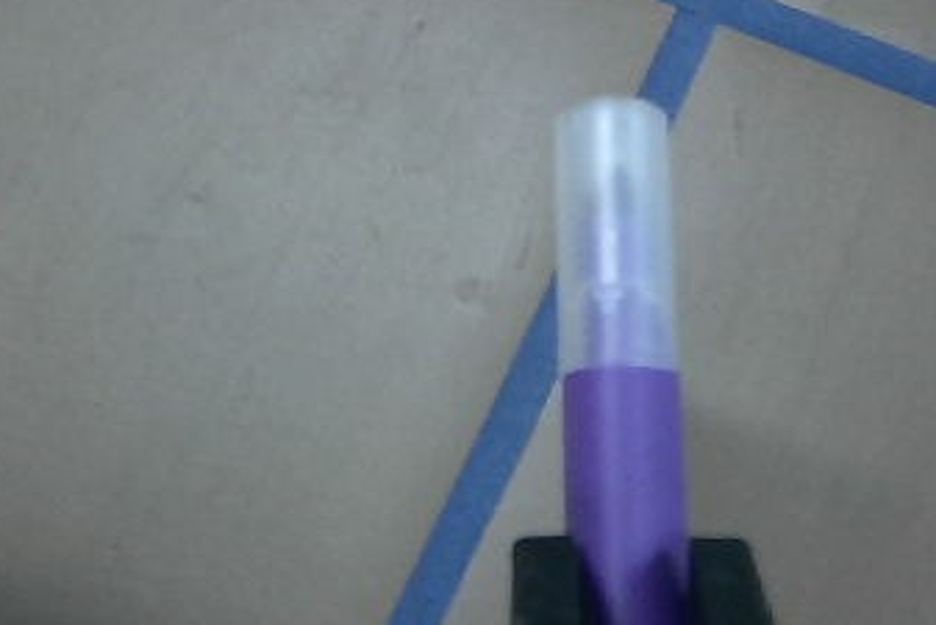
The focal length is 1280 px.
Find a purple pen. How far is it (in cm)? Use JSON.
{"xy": [615, 245], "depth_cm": 16.1}
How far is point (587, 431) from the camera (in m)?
0.152
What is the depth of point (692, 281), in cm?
27.1
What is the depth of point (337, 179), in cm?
28.7
